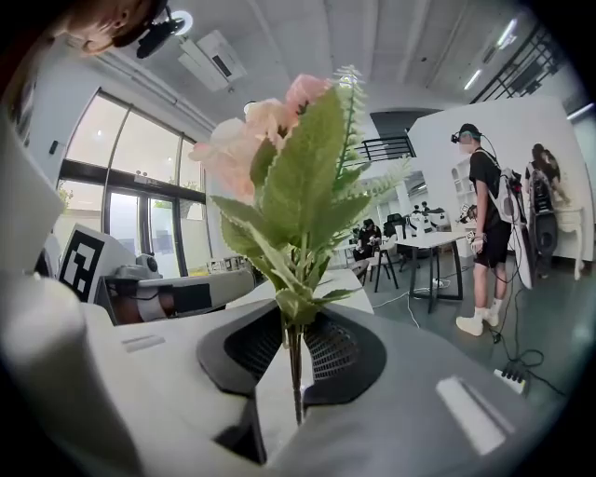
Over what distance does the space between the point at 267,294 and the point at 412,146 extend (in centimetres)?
590.3

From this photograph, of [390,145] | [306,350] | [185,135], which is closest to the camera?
[306,350]

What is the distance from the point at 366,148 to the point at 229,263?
5125mm

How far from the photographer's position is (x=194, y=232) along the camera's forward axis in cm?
326.4

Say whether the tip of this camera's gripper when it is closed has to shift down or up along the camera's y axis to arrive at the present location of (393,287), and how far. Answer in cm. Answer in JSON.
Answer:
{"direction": "down", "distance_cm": 78.6}

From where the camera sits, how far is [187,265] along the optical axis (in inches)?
114.06

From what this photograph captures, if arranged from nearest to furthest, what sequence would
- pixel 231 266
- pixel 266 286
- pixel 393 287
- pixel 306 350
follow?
1. pixel 306 350
2. pixel 266 286
3. pixel 393 287
4. pixel 231 266

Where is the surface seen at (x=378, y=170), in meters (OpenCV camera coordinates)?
(2.441, -1.933, 3.673)

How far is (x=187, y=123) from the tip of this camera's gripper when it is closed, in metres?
5.142

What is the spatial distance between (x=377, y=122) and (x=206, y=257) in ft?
23.418

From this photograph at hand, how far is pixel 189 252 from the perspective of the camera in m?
3.012

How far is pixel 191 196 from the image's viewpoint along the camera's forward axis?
10.523 ft

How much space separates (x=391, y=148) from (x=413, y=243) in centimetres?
432.9

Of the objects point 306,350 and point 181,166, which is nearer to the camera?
point 306,350

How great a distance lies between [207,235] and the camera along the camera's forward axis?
369.9cm

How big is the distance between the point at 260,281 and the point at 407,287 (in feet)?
11.287

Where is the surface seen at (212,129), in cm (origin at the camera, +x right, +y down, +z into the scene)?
(-265.7, -333.2, 344.6)

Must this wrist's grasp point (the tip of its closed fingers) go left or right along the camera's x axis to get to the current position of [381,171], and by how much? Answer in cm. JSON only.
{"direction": "right", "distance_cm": 252.0}

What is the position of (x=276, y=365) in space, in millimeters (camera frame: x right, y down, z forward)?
(-53, 332, 279)

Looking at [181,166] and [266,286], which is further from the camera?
[181,166]

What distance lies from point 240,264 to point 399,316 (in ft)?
9.035

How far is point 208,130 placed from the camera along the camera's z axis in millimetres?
3472

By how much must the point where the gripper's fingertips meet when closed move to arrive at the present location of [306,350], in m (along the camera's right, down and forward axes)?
(0.034, 0.272, 0.222)

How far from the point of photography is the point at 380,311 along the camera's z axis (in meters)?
1.447

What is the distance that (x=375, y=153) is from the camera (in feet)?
12.835

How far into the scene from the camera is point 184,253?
9.450 feet

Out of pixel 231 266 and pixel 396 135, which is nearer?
pixel 231 266
